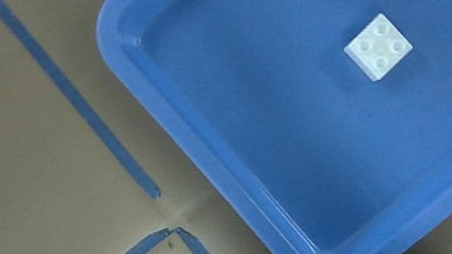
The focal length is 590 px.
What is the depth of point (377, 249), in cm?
41.4
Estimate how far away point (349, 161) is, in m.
0.44
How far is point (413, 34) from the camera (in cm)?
42.4
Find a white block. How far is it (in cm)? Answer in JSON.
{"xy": [378, 47], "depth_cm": 40.6}
